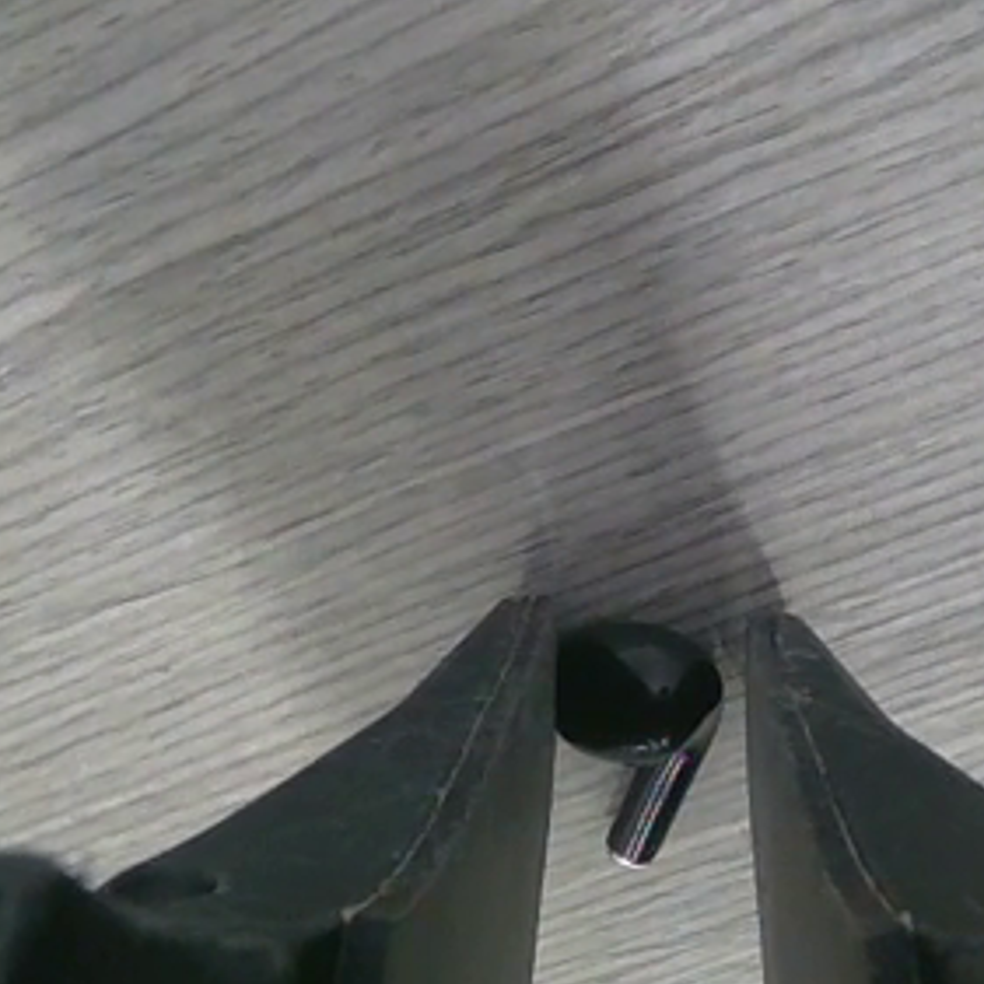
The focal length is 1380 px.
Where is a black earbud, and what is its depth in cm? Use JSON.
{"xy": [639, 688], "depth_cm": 14.7}
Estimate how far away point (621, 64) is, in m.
0.13
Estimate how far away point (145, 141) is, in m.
0.13
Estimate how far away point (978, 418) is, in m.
0.14
